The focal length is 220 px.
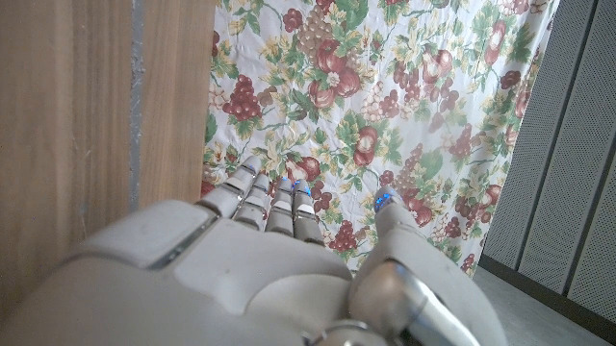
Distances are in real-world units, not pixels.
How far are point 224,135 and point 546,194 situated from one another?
4.880 ft

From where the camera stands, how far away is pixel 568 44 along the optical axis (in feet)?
3.33

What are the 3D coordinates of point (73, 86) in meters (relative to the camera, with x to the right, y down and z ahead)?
(-0.166, -0.060, 0.150)

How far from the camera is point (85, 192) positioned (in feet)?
0.56

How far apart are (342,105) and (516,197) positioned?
1.26 metres

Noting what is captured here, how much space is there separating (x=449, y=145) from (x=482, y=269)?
3.777 ft

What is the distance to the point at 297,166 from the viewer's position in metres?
0.54

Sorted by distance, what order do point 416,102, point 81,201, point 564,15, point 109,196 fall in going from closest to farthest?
point 81,201
point 109,196
point 416,102
point 564,15

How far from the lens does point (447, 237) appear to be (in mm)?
677

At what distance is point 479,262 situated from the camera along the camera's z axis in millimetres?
1360

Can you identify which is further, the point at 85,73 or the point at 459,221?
the point at 459,221

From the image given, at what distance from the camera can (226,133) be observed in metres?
0.49

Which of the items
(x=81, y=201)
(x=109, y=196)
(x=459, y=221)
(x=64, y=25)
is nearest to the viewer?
(x=64, y=25)

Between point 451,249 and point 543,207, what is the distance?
2.681ft

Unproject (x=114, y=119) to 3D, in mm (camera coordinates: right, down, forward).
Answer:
(-177, -50, 193)

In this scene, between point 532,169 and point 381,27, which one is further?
point 532,169

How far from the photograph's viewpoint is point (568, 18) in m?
1.02

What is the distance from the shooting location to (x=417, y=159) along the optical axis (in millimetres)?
595

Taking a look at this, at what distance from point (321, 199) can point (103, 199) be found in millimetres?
435

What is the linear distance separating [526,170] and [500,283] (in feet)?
1.92

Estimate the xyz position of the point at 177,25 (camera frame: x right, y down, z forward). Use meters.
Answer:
(-0.179, -0.191, 0.287)

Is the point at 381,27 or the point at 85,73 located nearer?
the point at 85,73

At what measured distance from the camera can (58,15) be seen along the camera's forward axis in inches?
5.31
